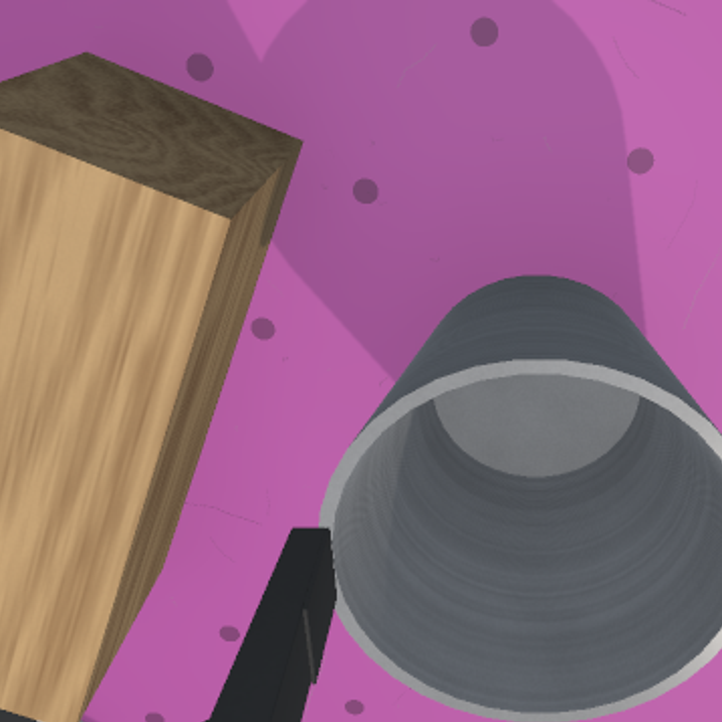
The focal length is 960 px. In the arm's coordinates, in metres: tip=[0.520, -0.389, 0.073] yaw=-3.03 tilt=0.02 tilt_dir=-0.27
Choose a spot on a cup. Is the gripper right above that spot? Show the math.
Cup: pixel (541, 515)
Going straight down, the gripper lands at: (561, 315)
Gap right in the image ≈ -0.003 m
Gap up in the image ≈ -0.064 m
Image right, in the arm's axes = (cos(yaw), sin(yaw)) = (cos(-3.03), sin(-3.03)) = (-0.994, -0.111)
Image up, in the arm's axes = (-sin(yaw), cos(yaw)) = (0.111, -0.994)
Move = gap right × image right + gap up × image up = -0.003 × (-0.994, -0.111) + (-0.064) × (0.111, -0.994) = (-0.004, 0.064) m
Target = tip + move = (0.520, -0.389) + (-0.004, 0.064) = (0.516, -0.325) m
Distance to move = √((-0.004)² + 0.064²) = 0.064 m
Lined up (within 0.02 m)? 0.064 ≥ 0.02, so no
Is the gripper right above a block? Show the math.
Block: pixel (59, 374)
Going straight down, the gripper lands at: (561, 315)
Gap right in the image ≈ -0.102 m
Gap up in the image ≈ 0.001 m
Image right, in the arm's axes = (cos(yaw), sin(yaw)) = (cos(-3.03), sin(-3.03)) = (-0.994, -0.111)
Image up, in the arm's axes = (-sin(yaw), cos(yaw)) = (0.111, -0.994)
Move = gap right × image right + gap up × image up = -0.102 × (-0.994, -0.111) + 0.001 × (0.111, -0.994) = (0.101, 0.010) m
Target = tip + move = (0.520, -0.389) + (0.101, 0.010) = (0.621, -0.379) m
Distance to move = √(0.101² + 0.010²) = 0.101 m
Lined up (within 0.02 m)? 0.101 ≥ 0.02, so no
